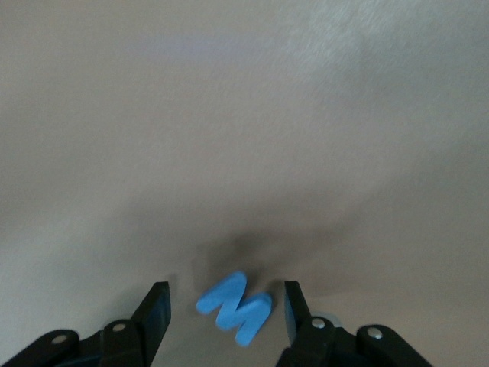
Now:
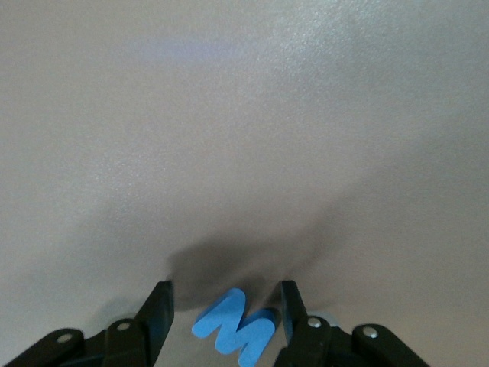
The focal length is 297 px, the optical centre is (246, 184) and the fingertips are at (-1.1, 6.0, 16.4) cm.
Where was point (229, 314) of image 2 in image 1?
[231, 295]
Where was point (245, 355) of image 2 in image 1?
[242, 331]
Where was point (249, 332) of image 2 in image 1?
[247, 311]
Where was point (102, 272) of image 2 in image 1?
[118, 263]
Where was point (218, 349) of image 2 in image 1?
[218, 326]
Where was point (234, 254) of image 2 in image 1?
[239, 242]
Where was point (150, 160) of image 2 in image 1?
[168, 152]
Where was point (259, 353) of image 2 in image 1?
[255, 331]
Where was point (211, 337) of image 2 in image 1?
[213, 314]
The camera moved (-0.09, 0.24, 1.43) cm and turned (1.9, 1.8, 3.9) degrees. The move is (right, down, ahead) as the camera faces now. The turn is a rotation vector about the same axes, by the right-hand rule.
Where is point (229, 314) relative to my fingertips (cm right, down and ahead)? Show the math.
Same point in image 1: (231, 295)
Lens distortion: small
Corrected for the turn = (231, 295) rotated by (-1.9, -1.8, -3.9) degrees = (229, 308)
Shift in y = 308 - 314 = -6 px, too small to triangulate
Depth by eye: about 15.0 cm
Right of the camera = (x - centre x) * depth / focal length = (229 - 246) * 15.0 / 297 = -0.9 cm
Down from the camera = (y - centre y) * depth / focal length = (314 - 184) * 15.0 / 297 = 6.6 cm
From the fingertips = (right, down, depth) - fingertips = (-0.9, 6.6, 15.0) - (-1.1, 6.0, 16.4) = (0.2, 0.6, -1.4) cm
Is that point where the fingertips would close? yes
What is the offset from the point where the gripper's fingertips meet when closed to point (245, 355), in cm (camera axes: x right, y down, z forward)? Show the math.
Same point in image 1: (242, 331)
Lens distortion: small
Corrected for the turn = (242, 331) rotated by (-1.9, -1.8, -3.9) degrees = (243, 344)
Shift in y = 344 - 355 = -11 px
Pixels from centre = 344 - 184 = 160 px
Depth = (focal length * move down - pixels from centre * move ahead) / shift = (297 * 0.24 - 160 * 1.43) / (-11) = (71.28 - 228.8) / (-11) = -157.52 / (-11) = 14.3 cm
Right of the camera = (x - centre x) * depth / focal length = (245 - 246) * 14.3 / 297 = 0.0 cm
Down from the camera = (y - centre y) * depth / focal length = (355 - 184) * 14.3 / 297 = 8.2 cm
From the fingertips = (right, down, depth) - fingertips = (0.0, 8.2, 14.3) - (-1.1, 6.0, 16.4) = (1.1, 2.2, -2.1) cm
Is that point where the fingertips would close? no
